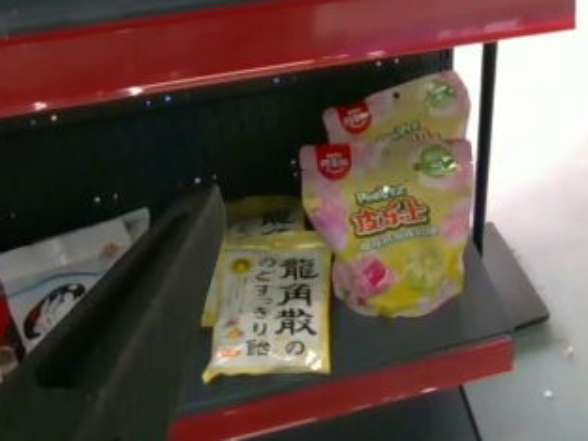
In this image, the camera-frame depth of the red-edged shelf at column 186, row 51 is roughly 36.3 centimeters.
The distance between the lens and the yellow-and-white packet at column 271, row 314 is 69.6 centimeters.
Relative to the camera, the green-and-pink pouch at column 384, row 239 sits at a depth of 63.7 centimeters.
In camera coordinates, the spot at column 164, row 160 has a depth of 82.4 centimeters.
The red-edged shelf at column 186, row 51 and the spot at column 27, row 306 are 46.8 centimeters apart.
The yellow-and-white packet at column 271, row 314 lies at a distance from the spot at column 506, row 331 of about 26.4 centimeters.
